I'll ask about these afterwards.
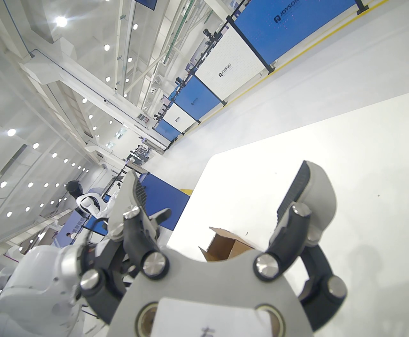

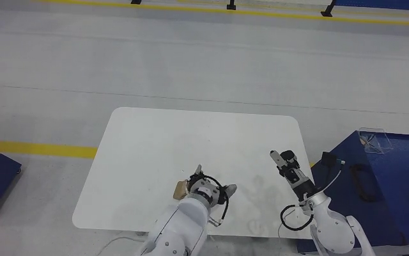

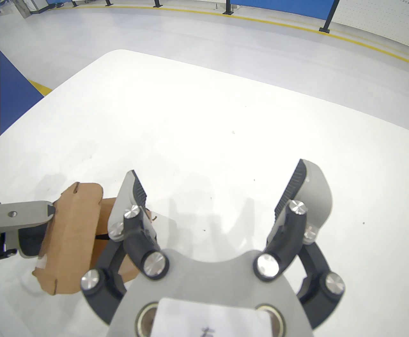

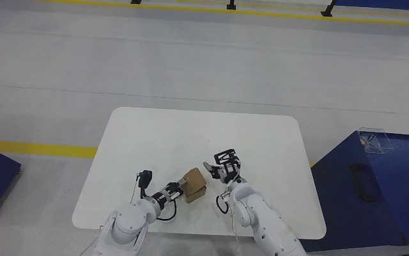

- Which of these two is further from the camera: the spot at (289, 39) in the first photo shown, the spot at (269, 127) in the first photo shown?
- the spot at (289, 39) in the first photo shown
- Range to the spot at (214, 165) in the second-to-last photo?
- 0.27 m
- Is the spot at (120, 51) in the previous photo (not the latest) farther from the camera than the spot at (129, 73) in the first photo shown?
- no
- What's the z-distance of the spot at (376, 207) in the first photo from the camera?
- 0.26 m
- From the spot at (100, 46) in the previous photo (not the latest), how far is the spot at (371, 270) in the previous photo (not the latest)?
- 3.14 m
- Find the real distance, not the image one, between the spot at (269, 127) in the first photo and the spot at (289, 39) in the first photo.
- 1.75 m
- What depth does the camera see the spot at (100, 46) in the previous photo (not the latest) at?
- 2.05 m
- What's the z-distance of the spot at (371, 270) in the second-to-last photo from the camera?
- 0.18 m
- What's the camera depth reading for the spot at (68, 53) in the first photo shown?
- 3.11 m
